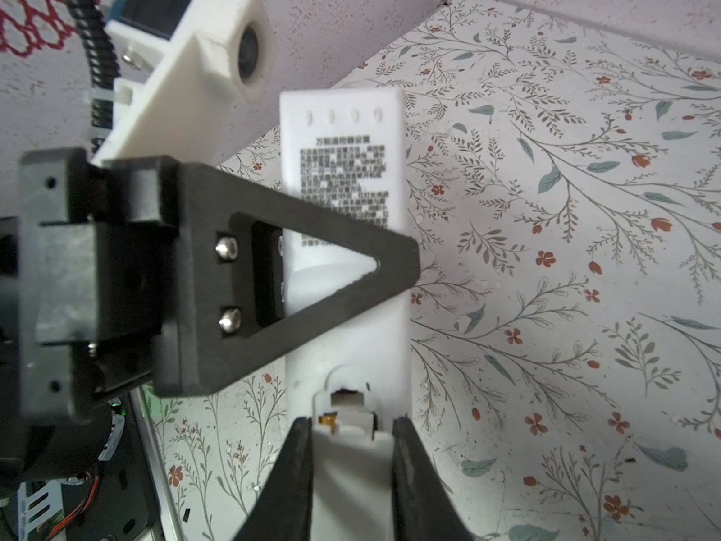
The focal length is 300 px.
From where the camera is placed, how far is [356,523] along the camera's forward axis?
0.258 feet

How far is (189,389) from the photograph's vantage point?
0.080m

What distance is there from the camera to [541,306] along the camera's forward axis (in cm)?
26.8

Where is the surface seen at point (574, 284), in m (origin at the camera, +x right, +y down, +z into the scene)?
(0.189, 0.011, 0.271)

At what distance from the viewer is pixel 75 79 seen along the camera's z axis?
1.161 feet

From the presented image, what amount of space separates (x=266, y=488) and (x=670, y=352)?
30.8 cm

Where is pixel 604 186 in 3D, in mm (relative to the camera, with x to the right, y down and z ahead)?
(245, -80, 307)

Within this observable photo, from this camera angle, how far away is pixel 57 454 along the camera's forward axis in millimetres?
234

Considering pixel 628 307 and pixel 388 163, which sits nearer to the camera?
pixel 388 163

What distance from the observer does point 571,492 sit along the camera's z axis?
21.1 centimetres

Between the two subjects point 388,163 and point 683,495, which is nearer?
point 388,163

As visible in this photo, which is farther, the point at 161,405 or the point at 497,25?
the point at 497,25

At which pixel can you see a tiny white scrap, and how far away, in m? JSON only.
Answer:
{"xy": [463, 323], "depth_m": 0.274}

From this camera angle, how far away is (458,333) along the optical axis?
27.1 centimetres

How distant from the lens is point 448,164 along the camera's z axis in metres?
0.359

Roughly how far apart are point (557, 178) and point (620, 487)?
0.838 feet

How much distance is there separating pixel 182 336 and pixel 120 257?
2.4 centimetres

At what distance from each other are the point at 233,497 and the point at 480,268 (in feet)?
0.927

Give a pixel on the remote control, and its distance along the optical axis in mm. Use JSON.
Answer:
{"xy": [346, 154], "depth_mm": 102}
